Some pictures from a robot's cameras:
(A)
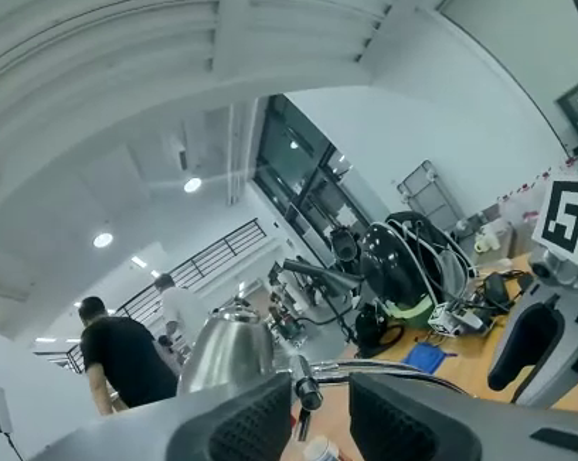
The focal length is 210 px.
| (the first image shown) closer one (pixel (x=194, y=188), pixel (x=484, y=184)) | pixel (x=484, y=184) |
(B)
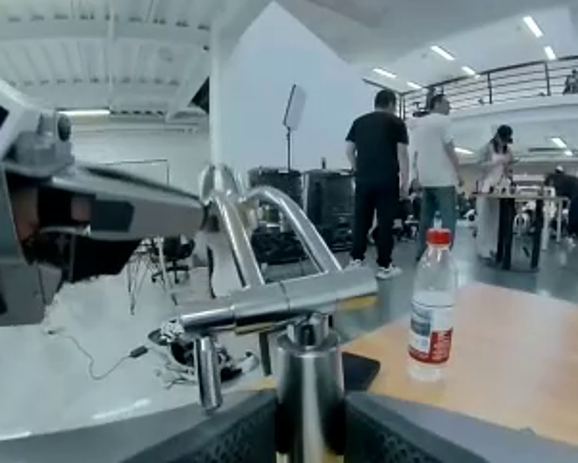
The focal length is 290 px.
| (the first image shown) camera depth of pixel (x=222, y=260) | 19.7 feet |
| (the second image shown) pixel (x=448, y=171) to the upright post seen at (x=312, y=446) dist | 10.0 feet |
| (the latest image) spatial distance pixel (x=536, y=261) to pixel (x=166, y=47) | 15.6 feet |
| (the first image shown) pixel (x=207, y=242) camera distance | 19.6 feet |
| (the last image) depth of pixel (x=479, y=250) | 9.8 feet |
